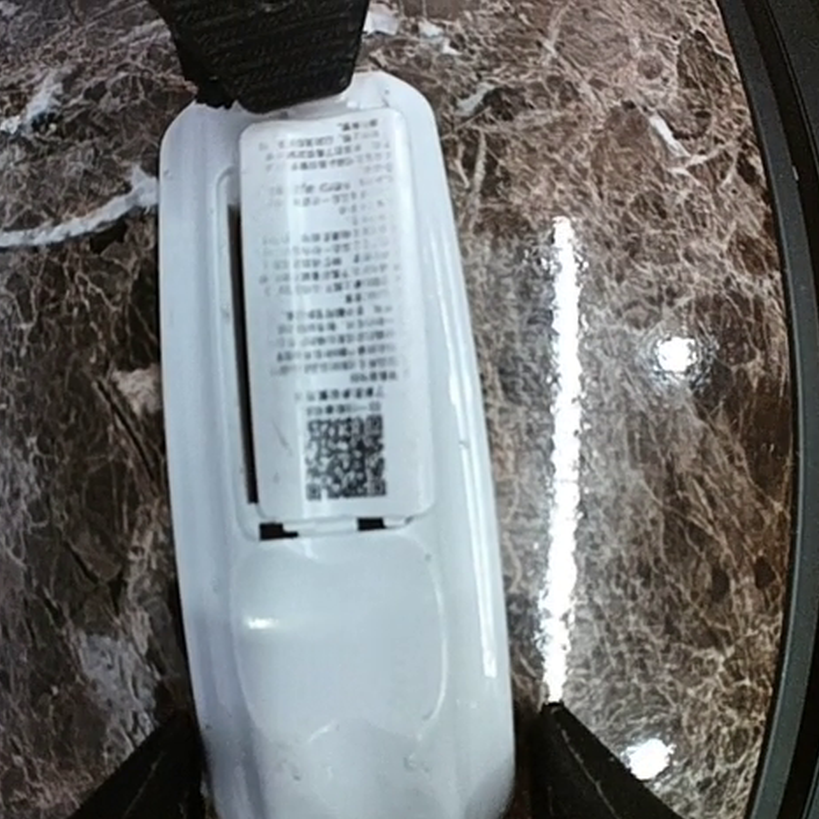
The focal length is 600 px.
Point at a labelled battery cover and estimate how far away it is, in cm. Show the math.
Position in the image: (334, 287)
Edges: (247, 322), (422, 311)
Apparent span = √((422 - 247)² + (322 - 311)²) = 175 px
True span ≈ 2.3 cm
Distance from the camera = focal length × true span / apparent span = 600 × 2.3 / 175 = 7.9 cm
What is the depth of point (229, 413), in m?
0.084
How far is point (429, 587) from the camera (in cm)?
7.8
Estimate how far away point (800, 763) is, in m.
0.090
